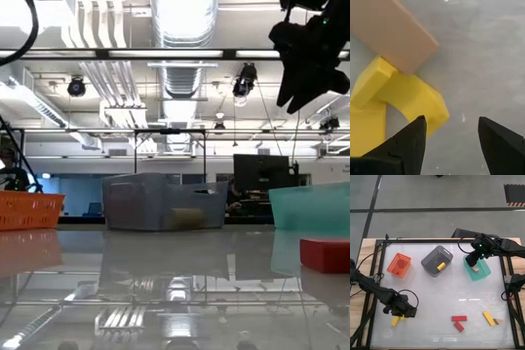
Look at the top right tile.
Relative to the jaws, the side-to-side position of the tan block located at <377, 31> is 0.044 meters to the left.
